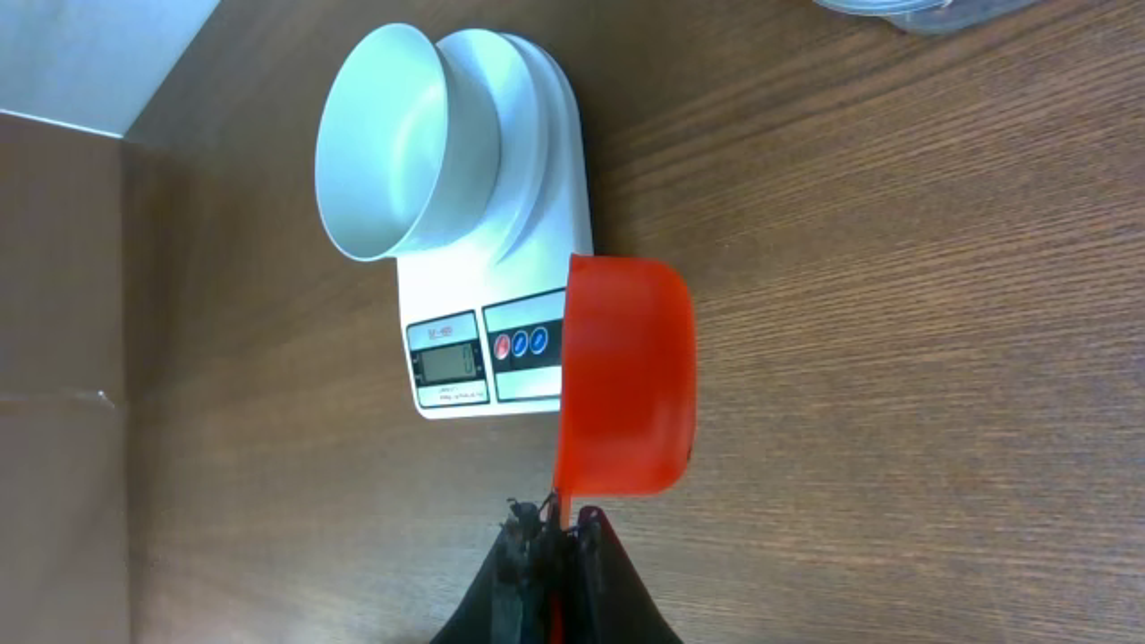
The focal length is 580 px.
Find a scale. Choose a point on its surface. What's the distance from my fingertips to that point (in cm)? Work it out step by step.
Where the fingertips would meet: at (566, 534), depth ≈ 9.5 cm
Scale: at (483, 285), depth ≈ 33.4 cm
Ahead = object depth − fingertip depth = 33.4 − 9.5 = 23.9 cm
Right of the fingertips ≈ -4.8 cm
Down from the fingertips ≈ -5.5 cm
Distance = √(ahead² + right² + down²) = √(23.9² + (-4.8)² + (-5.5)²) = 25.0 cm
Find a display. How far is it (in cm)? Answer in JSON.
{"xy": [448, 364], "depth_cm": 36.0}
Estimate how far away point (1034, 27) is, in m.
0.196
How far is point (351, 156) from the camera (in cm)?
34.3
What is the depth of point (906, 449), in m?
0.217
